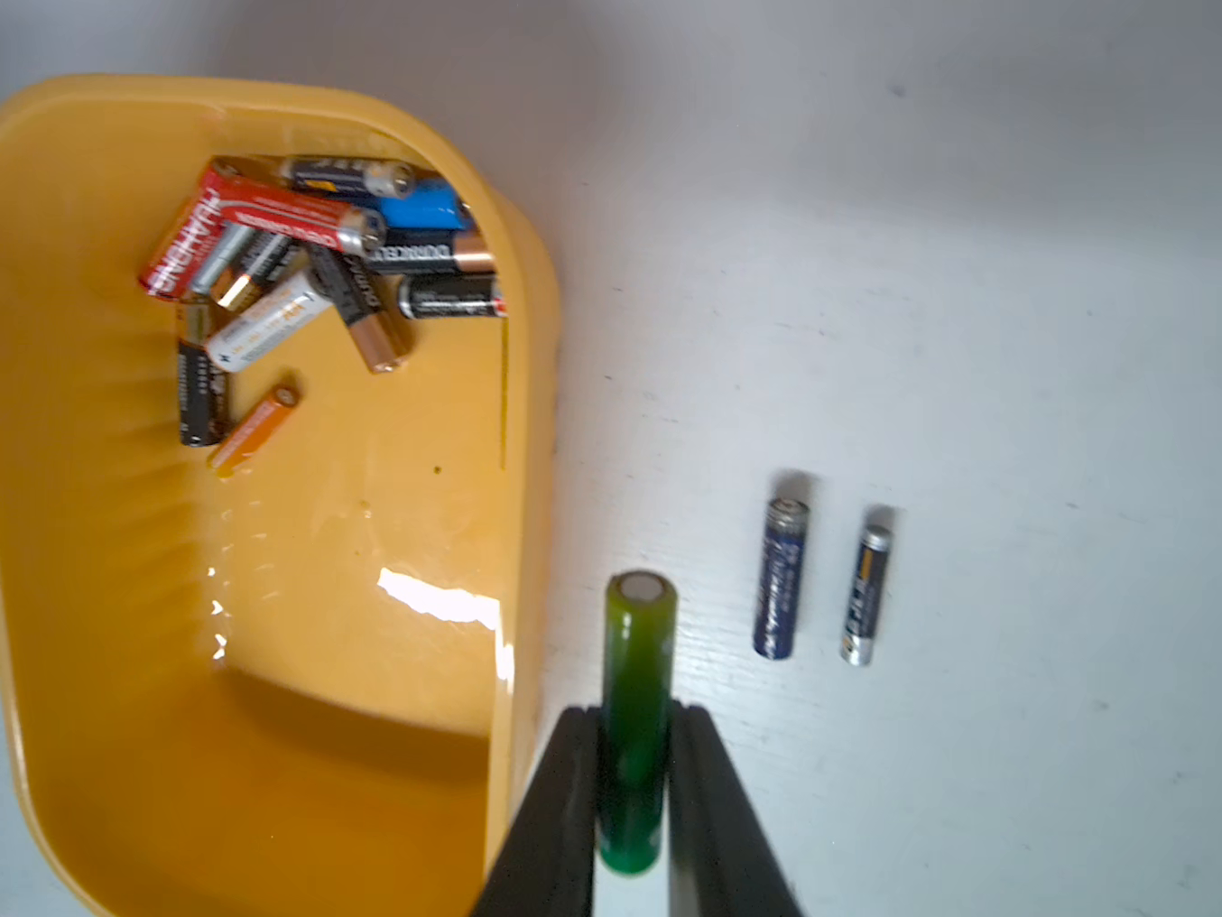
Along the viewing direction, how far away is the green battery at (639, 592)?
That's 8.1 cm.

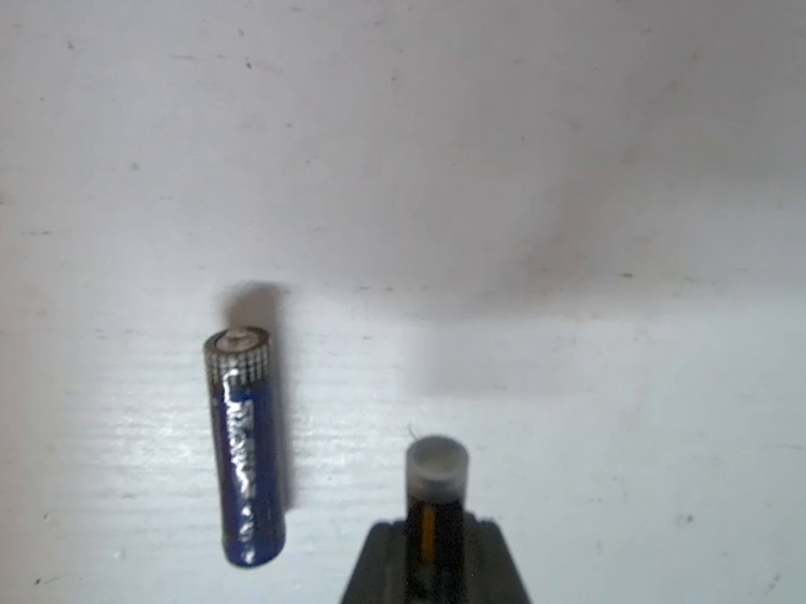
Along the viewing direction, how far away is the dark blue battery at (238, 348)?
That's 11.4 cm.

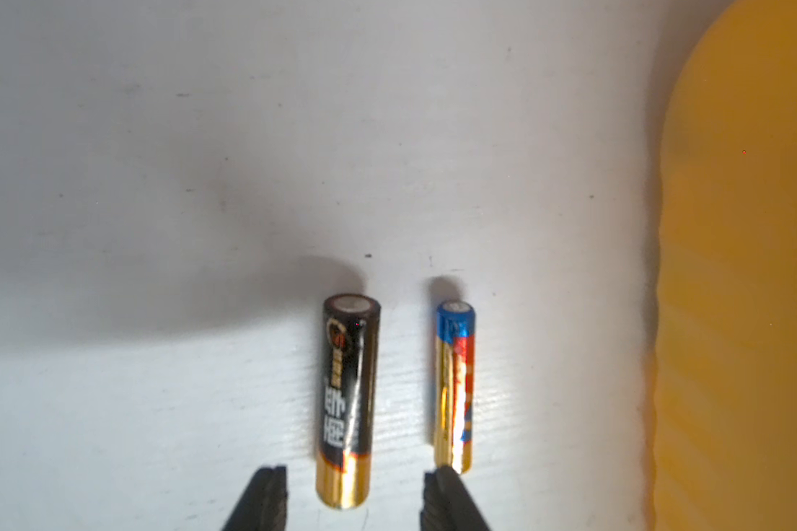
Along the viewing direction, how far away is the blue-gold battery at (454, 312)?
That's 12.1 cm.

